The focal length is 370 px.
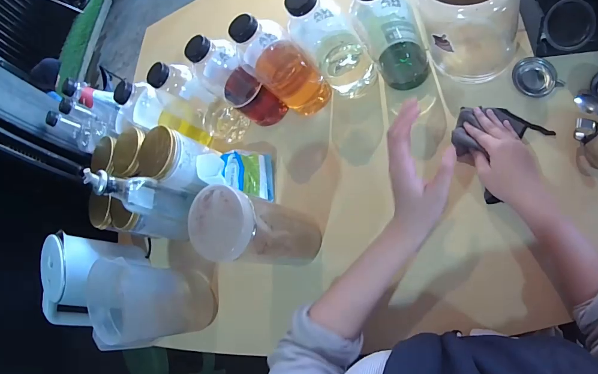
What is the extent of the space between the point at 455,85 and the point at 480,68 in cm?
4.9

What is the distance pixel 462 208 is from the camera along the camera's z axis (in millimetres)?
492

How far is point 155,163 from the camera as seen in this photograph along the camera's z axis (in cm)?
56.9

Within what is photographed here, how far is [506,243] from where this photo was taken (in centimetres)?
44.6

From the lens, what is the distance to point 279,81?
0.59 m

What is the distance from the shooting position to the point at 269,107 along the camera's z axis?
0.66m

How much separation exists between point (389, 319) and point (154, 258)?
52.3 centimetres

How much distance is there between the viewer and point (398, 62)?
21.71 inches

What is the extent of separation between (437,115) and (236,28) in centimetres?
33.3

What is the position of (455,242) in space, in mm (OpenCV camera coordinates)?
(220, 82, 491)

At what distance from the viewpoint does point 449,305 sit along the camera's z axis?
47.0 cm

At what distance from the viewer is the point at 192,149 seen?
1.997ft

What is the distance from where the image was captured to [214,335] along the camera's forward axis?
65.3cm

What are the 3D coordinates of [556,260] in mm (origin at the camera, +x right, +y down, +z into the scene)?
(312, 100, 372)

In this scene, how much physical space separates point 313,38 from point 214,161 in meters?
0.26

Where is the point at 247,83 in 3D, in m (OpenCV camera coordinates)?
(-0.098, -0.179, 0.640)
